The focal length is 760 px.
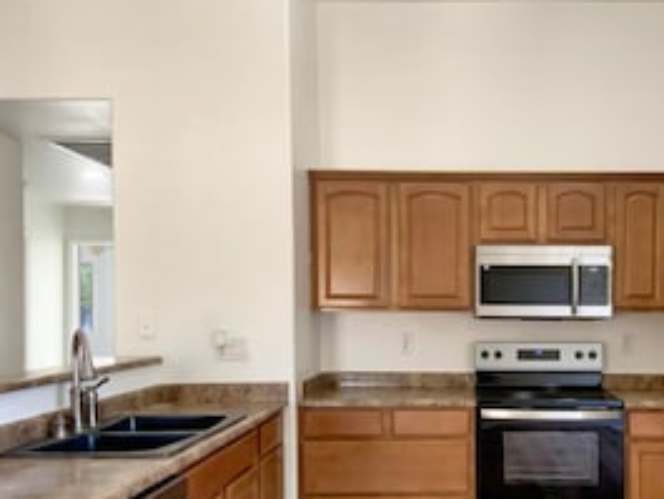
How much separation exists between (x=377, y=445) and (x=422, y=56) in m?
2.34

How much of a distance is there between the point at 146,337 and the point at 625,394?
257 cm

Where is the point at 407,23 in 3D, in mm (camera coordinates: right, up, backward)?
(479, 1295, -4769)

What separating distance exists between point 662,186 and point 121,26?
9.47 feet

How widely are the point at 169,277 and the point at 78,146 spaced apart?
1906 millimetres

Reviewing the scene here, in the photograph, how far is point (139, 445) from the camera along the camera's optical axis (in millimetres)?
2929

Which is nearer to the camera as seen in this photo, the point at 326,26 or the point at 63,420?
the point at 63,420

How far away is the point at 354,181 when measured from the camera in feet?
14.3

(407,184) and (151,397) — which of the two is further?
(407,184)

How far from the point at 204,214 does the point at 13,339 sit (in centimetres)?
168

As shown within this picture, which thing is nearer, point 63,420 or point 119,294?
point 63,420

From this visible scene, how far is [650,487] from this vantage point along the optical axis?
3.55 meters

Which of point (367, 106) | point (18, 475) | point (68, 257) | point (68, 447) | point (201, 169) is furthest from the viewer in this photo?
point (68, 257)

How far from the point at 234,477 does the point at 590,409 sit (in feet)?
5.92

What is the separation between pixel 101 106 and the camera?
4275 mm

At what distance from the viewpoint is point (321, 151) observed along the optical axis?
473cm

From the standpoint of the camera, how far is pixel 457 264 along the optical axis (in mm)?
4217

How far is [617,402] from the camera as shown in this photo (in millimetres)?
3627

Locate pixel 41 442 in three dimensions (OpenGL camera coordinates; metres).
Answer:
(-0.94, -0.65, -2.61)

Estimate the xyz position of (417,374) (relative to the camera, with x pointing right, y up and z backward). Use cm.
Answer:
(52, -76, -449)

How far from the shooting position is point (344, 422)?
12.6 ft

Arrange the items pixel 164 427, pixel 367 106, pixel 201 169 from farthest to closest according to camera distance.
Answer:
pixel 367 106 > pixel 201 169 > pixel 164 427

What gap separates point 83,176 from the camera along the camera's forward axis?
685cm
